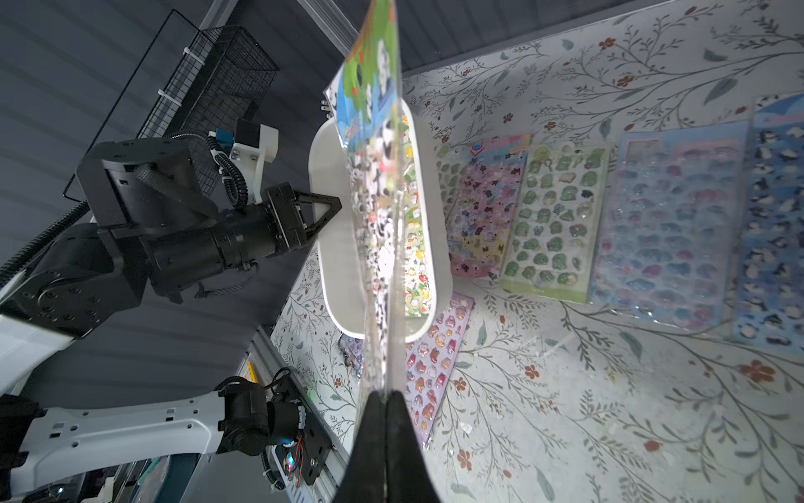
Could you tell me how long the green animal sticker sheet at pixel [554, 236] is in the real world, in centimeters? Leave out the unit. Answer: 19.6
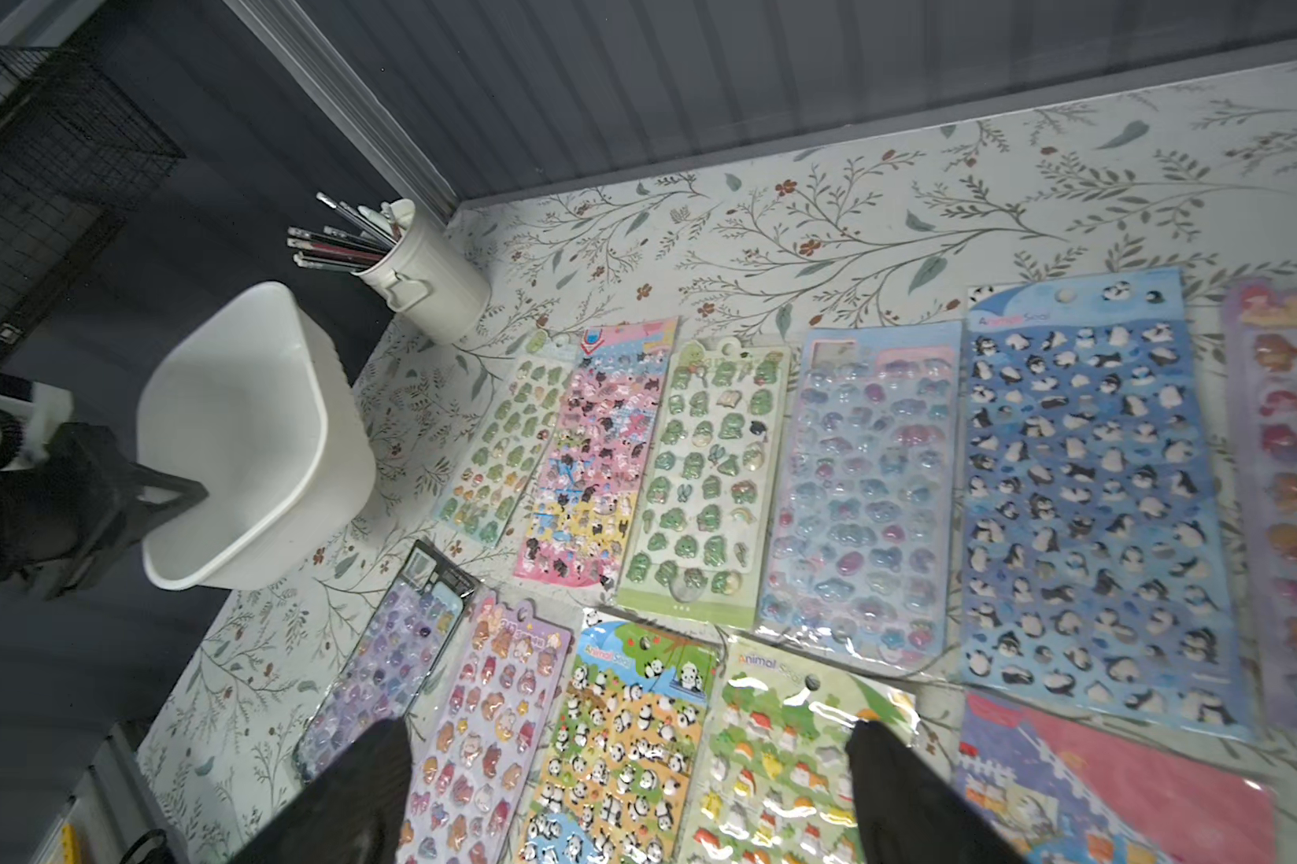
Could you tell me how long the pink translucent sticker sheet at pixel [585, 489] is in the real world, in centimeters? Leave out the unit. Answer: 21.8
